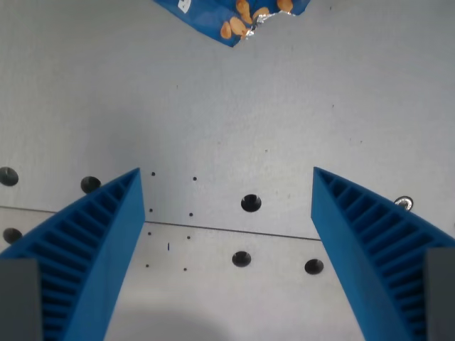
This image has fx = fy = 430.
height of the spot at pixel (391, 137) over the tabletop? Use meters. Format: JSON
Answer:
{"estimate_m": 0.000}
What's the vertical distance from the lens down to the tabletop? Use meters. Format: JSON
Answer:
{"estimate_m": 0.334}
